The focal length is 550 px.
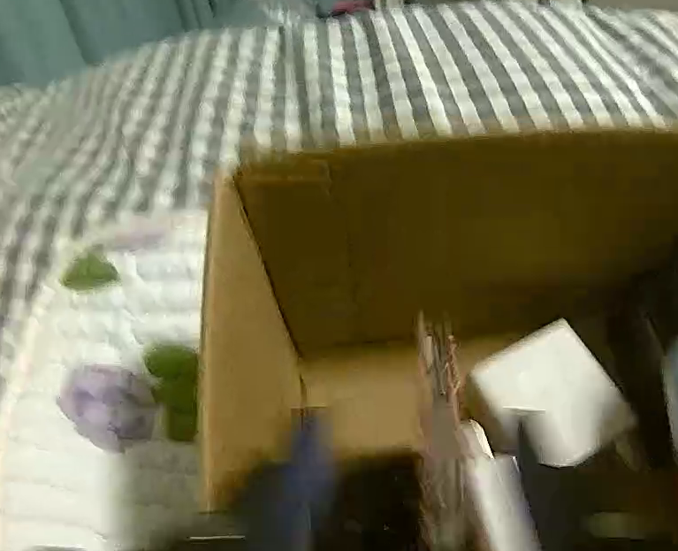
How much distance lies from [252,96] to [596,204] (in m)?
0.232

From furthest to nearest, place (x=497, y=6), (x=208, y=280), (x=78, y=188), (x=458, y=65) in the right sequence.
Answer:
(x=497, y=6)
(x=458, y=65)
(x=78, y=188)
(x=208, y=280)

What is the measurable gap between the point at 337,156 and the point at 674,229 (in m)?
0.129

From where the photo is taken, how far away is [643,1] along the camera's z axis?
140.5cm

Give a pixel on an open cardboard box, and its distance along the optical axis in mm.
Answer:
[486, 230], 175 mm

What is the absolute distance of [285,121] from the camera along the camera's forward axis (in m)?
0.307

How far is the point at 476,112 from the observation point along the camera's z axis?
0.281m

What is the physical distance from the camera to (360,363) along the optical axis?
220mm

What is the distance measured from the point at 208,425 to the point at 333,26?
0.348 meters

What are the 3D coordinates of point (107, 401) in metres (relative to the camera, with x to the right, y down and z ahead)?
(-0.095, 0.050, 0.204)

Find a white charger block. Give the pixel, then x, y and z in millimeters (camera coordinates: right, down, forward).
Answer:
(548,398), at (73, 44, 179)

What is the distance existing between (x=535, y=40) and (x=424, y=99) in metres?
0.103

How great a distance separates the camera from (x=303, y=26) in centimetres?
38.4

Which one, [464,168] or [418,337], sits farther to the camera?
[418,337]

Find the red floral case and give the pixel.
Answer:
(438, 389)

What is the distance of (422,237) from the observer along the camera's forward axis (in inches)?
6.94

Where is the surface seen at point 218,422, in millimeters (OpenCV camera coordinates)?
(-26, 30, 109)

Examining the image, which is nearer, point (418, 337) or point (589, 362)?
point (589, 362)

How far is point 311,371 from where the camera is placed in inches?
8.73

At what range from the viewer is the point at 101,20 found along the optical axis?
1313 mm
